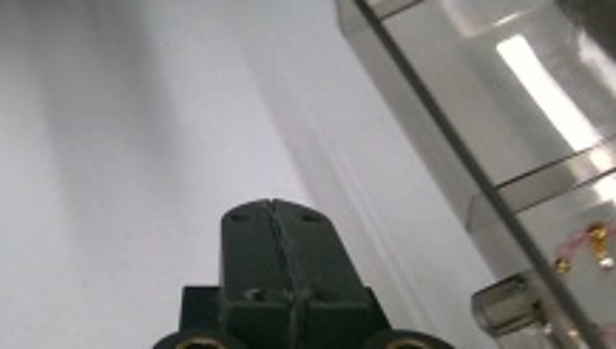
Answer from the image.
Which has the lower depth value, the spot at pixel (x=132, y=21) or the spot at pixel (x=384, y=157)?
The spot at pixel (x=384, y=157).

Which has the lower depth value, the spot at pixel (x=364, y=29) or the spot at pixel (x=29, y=205)?
The spot at pixel (x=364, y=29).

How far is the spot at pixel (x=112, y=120) located from the spot at pixel (x=1, y=160)?
0.046 metres.

how far is the spot at pixel (x=86, y=97) from the spot at pixel (x=132, y=21) in real life
0.042 metres.

Tell me the distance from the viewpoint to the spot at pixel (x=112, y=120).
0.227 metres.

What's the camera depth reading for the spot at pixel (x=86, y=97)?
0.235 metres.

Tell me the distance from the camera to the spot at pixel (x=1, y=160).
0.222 metres.

Straight-line distance, the spot at pixel (x=29, y=205) to the spot at pixel (x=364, y=29)?
0.131 metres.

